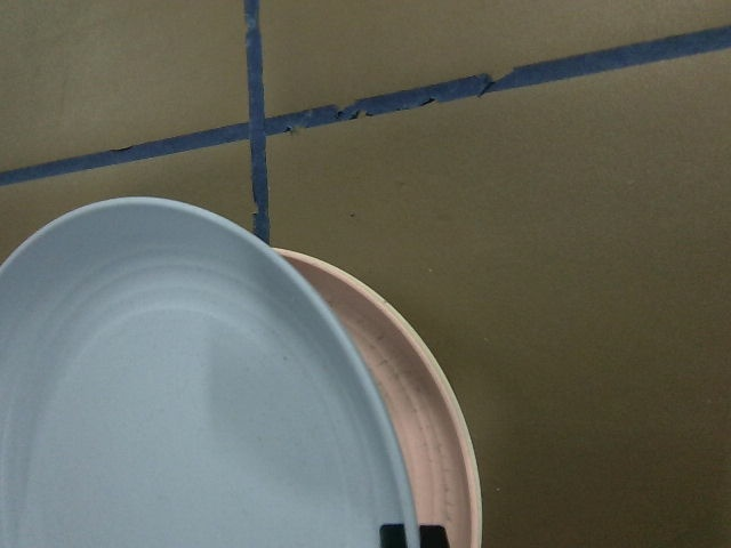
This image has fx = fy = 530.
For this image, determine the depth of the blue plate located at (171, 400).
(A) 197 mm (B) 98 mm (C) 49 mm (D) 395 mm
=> A
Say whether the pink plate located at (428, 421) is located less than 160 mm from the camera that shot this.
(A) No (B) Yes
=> A
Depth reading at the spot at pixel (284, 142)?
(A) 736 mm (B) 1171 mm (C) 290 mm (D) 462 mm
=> C
